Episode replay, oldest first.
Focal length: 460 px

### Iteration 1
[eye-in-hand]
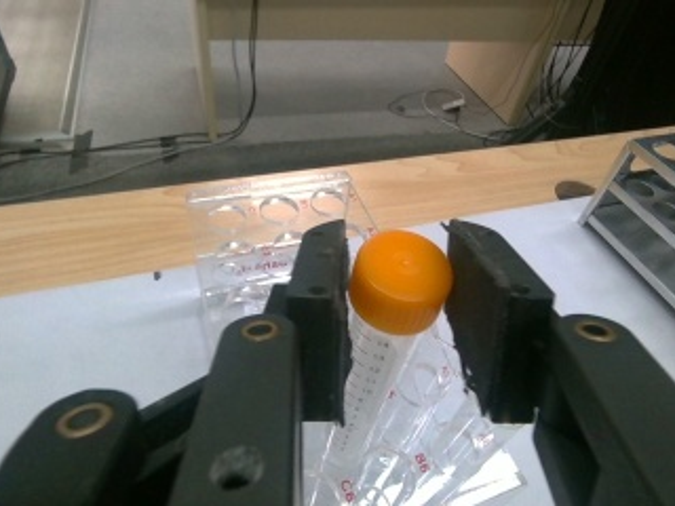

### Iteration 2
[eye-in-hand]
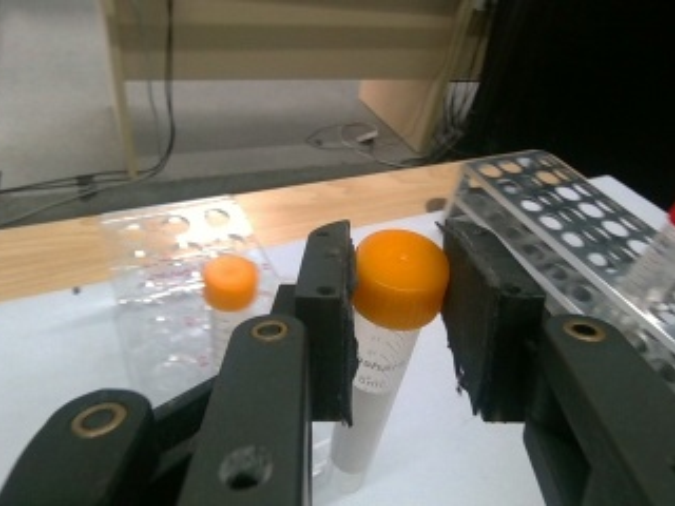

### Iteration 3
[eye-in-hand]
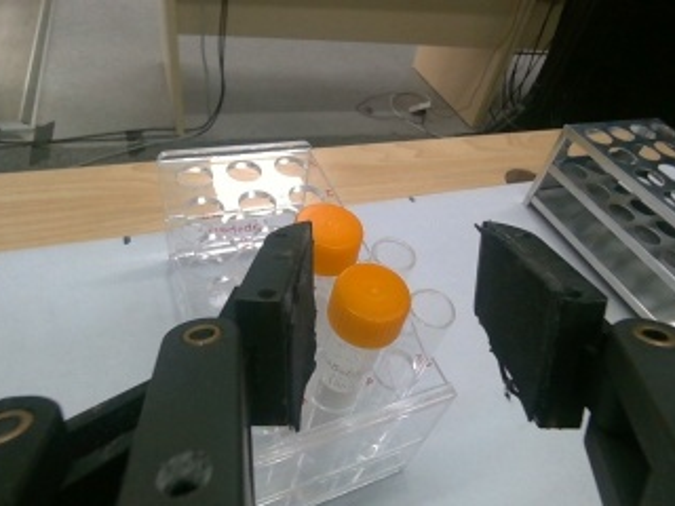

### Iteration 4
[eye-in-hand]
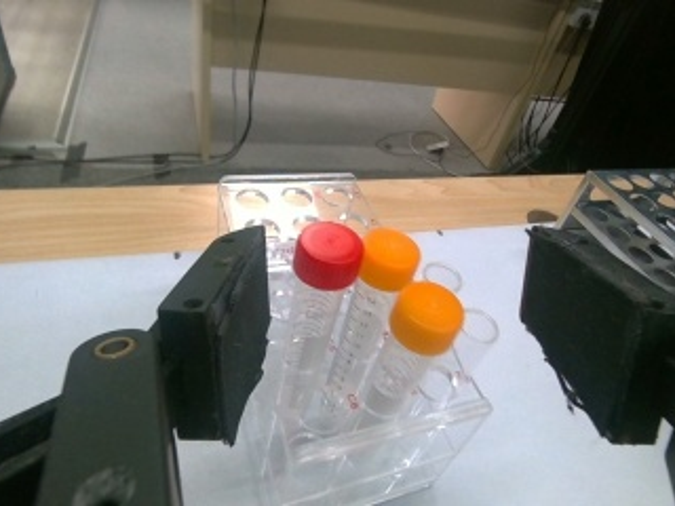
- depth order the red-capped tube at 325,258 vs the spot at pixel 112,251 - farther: The spot at pixel 112,251.
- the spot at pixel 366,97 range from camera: 224.9 cm.
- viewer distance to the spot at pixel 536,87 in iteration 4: 167.2 cm.
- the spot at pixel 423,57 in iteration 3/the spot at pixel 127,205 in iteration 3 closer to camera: The spot at pixel 127,205 in iteration 3.
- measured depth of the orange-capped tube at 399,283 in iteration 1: 9.6 cm.
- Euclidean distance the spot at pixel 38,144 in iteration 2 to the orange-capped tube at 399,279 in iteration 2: 189.2 cm.
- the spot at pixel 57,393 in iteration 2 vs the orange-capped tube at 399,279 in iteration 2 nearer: The orange-capped tube at 399,279 in iteration 2.
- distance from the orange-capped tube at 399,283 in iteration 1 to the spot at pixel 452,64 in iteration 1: 230.2 cm.
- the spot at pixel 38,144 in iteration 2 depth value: 161.5 cm.
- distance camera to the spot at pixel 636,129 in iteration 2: 107.4 cm.
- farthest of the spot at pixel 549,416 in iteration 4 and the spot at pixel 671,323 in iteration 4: The spot at pixel 549,416 in iteration 4.
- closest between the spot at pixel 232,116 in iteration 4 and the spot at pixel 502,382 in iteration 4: The spot at pixel 502,382 in iteration 4.
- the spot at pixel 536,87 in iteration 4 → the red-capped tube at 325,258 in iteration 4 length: 181.4 cm.
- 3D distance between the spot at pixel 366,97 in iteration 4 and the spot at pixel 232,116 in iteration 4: 79.7 cm.
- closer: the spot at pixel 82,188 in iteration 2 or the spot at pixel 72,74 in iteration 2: The spot at pixel 82,188 in iteration 2.
